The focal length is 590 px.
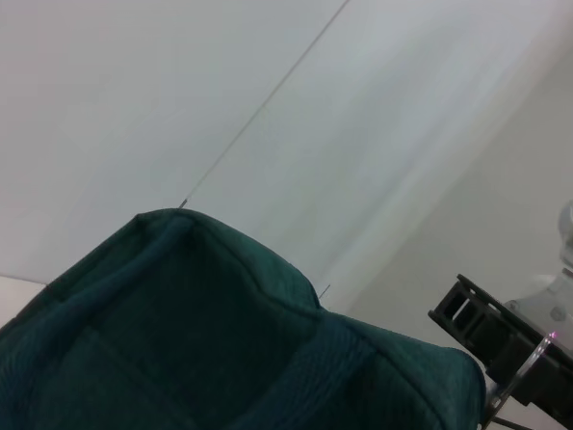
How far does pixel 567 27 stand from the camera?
1.46m

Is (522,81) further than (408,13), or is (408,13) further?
(522,81)

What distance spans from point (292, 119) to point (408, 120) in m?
0.38

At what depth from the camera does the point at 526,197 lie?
1.61m

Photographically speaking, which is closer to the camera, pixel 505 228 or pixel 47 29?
pixel 47 29

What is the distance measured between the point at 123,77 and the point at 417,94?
63.9 cm

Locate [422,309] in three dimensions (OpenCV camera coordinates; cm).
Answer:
(37.1, 26.0, 161.4)

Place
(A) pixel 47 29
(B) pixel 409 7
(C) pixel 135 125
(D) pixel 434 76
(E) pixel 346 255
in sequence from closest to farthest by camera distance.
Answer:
(A) pixel 47 29 < (C) pixel 135 125 < (B) pixel 409 7 < (D) pixel 434 76 < (E) pixel 346 255

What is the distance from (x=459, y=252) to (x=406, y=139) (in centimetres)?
61.8

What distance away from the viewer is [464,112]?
4.205 ft

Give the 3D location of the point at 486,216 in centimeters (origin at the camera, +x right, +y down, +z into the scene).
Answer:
(54.7, 0.4, 162.3)

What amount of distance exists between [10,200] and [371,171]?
2.330 ft

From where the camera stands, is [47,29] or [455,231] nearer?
[47,29]

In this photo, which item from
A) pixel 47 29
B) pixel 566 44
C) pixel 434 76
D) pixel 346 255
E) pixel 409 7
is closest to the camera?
pixel 47 29

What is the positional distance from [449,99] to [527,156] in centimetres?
59.3

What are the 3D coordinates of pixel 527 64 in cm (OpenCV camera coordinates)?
(56.5, -35.5, 140.1)

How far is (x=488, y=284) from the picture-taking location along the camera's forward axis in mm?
1589

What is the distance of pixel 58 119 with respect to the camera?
45.6 centimetres

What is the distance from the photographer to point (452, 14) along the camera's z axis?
0.90 meters

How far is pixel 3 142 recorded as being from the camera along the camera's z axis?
43.3 cm

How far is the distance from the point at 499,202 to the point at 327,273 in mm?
624

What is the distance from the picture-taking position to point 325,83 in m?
0.74

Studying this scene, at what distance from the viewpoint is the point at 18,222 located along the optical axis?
0.50 m
